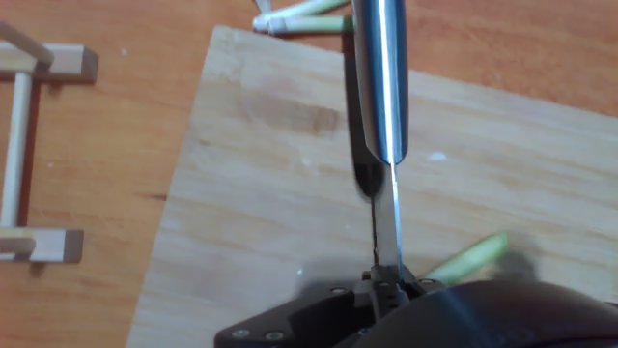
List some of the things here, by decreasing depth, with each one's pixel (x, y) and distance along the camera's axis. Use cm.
- wooden rack: [23, 59]; 26.9 cm
- wooden cutting board: [265, 201]; 26.5 cm
- green vegetable stalk: [465, 263]; 25.4 cm

